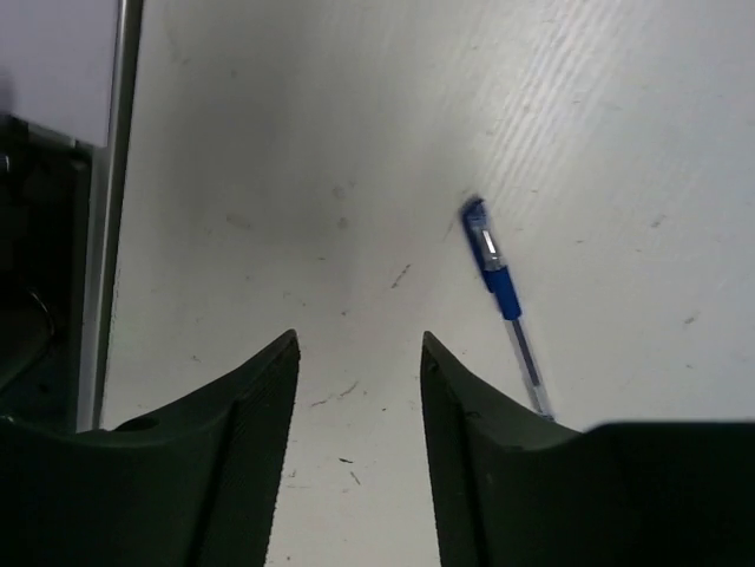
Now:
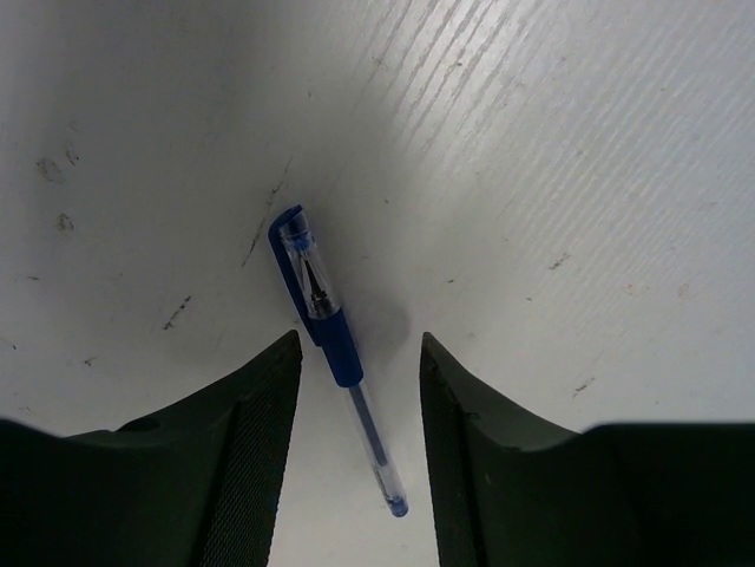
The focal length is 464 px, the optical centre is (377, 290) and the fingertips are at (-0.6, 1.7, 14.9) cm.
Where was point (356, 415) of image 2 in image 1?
[517, 342]
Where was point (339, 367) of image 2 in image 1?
[506, 306]
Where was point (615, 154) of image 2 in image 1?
[691, 142]
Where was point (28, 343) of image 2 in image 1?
[313, 302]
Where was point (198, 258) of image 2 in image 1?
[417, 238]
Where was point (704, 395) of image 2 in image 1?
out of view
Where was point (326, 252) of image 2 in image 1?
[497, 226]
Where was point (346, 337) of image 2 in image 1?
[510, 284]
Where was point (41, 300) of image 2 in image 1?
[324, 273]
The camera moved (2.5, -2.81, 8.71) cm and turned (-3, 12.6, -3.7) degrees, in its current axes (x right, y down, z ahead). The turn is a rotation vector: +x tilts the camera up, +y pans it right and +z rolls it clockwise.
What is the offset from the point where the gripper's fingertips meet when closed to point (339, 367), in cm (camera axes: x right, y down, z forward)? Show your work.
In image 1: (506, 306)
Lens distortion: small
Without the rotation = (506, 306) rotated by (3, -12.6, 3.7) degrees = (400, 286)
Shift in y = 286 − 367 = -81 px
Pixels from centre = 286 − 290 = -4 px
Depth = (focal length × move down − pixels from centre × move ahead) / shift = (464 × (-2.81) − (-4) × 8.71) / (-81) = (-1303.84 − (-34.84)) / (-81) = -1269 / (-81) = 15.7 cm
Right of the camera = (x − centre x) × depth / focal length = (339 − 377) × 15.7 / 464 = -1.3 cm
Down from the camera = (y − centre y) × depth / focal length = (367 − 290) × 15.7 / 464 = 2.6 cm
Offset = (right, down, depth) − fingertips = (-1.3, 2.6, 15.7) − (-0.6, 1.7, 14.9) = (-0.7, 0.9, 0.8) cm
Between the fingers? maybe
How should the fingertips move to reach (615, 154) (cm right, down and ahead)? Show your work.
In image 1: (691, 142)
Lens distortion: small
Without the rotation = (691, 142) rotated by (3, -12.6, 3.7) degrees = (572, 149)
Shift in x = 572 − 615 = -43 px
Pixels from centre = 572 − 377 = 195 px
Depth = (focal length × move right − pixels from centre × move ahead) / shift = (464 × 2.5 − 195 × 8.71) / (-43) = (1160 − 1698.45) / (-43) = -538.45 / (-43) = 12.5 cm
Right of the camera = (x − centre x) × depth / focal length = (615 − 377) × 12.5 / 464 = 6.4 cm
Down from the camera = (y − centre y) × depth / focal length = (154 − 290) × 12.5 / 464 = -3.7 cm
Offset = (right, down, depth) − fingertips = (6.4, -3.7, 12.5) − (-0.6, 1.7, 14.9) = (7.0, -5.4, -2.4) cm
Between the fingers? no
